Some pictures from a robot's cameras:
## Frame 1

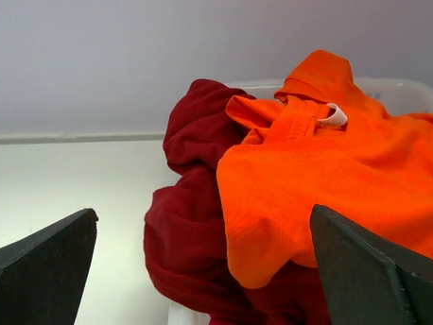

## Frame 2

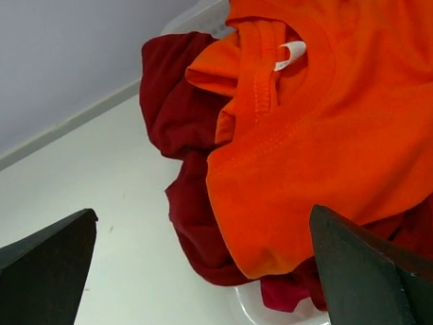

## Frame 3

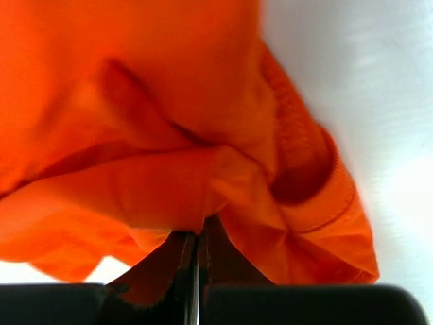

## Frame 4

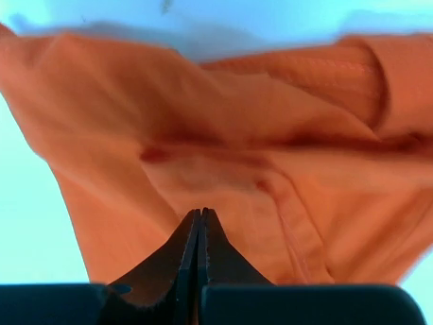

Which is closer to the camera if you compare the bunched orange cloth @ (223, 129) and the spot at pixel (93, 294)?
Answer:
the spot at pixel (93, 294)
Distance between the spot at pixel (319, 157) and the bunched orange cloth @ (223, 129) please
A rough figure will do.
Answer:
4 centimetres
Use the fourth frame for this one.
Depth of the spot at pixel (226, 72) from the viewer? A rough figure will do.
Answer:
15 centimetres
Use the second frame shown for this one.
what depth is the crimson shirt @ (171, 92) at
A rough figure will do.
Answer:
34 centimetres
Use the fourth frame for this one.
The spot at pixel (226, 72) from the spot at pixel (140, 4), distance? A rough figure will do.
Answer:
4 centimetres
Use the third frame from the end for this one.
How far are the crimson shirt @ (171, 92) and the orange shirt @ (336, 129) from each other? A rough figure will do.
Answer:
16 centimetres
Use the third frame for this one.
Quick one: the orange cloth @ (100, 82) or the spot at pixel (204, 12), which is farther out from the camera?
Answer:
the orange cloth @ (100, 82)
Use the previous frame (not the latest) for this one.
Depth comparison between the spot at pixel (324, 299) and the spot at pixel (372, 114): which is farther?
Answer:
the spot at pixel (372, 114)
